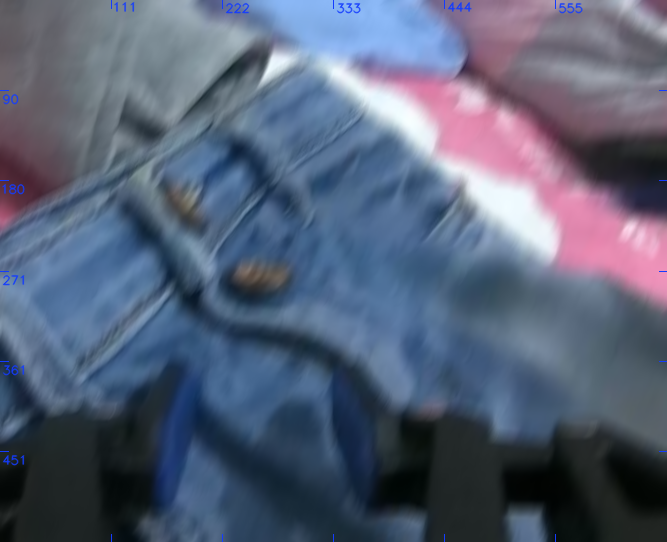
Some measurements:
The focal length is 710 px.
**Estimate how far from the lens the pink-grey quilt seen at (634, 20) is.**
About 47.7cm.

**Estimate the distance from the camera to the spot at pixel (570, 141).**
I'd estimate 53.4cm.

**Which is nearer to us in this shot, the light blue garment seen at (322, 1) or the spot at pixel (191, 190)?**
The spot at pixel (191, 190) sits closer.

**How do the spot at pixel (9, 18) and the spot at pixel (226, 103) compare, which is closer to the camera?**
The spot at pixel (9, 18) is closest.

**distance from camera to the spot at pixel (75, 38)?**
About 16.6cm from the camera.

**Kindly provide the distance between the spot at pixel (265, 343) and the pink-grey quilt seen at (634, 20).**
I'd say 43.3cm.

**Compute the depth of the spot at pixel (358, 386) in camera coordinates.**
Its depth is about 12.6cm.

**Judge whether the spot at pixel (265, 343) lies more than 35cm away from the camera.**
no

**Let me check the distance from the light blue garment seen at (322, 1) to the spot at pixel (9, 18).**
Estimated: 28.2cm.

